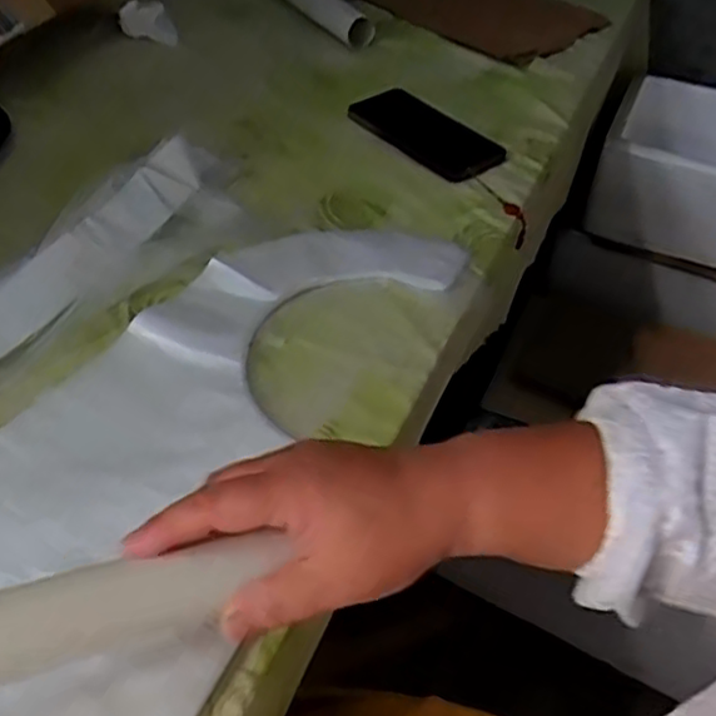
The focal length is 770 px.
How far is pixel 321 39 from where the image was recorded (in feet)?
2.991

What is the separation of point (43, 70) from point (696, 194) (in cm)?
86.4

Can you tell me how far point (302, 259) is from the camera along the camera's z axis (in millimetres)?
634

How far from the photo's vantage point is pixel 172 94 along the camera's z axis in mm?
773

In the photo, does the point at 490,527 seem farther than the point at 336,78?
No

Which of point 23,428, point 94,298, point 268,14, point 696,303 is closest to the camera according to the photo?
point 23,428

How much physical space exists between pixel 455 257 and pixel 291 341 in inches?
6.72

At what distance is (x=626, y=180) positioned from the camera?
3.561 ft

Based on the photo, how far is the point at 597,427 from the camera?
1.282 feet

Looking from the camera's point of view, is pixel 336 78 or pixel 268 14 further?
pixel 268 14

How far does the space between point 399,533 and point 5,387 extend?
1.019 ft

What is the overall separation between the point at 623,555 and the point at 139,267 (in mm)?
419

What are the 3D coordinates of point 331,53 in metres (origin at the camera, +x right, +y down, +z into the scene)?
(-0.031, -0.353, 0.888)

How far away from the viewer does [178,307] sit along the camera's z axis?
0.581 metres

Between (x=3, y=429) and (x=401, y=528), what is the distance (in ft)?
0.928

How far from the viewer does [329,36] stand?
2.983 ft

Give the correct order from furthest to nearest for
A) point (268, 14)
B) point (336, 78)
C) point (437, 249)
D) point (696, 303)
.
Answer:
point (696, 303) → point (268, 14) → point (336, 78) → point (437, 249)

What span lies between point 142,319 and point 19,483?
150 mm

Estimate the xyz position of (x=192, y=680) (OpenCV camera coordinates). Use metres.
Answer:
(-0.084, 0.164, 0.388)

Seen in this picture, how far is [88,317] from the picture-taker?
0.564 metres

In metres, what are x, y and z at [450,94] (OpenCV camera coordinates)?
(0.099, -0.285, 0.834)

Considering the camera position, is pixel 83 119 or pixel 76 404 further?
pixel 83 119

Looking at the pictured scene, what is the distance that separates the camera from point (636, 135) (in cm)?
136.8
